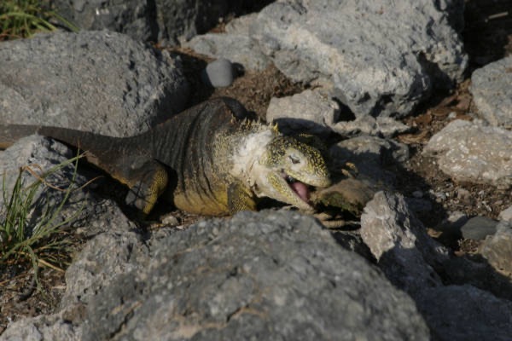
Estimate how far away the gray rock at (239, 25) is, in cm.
645.7
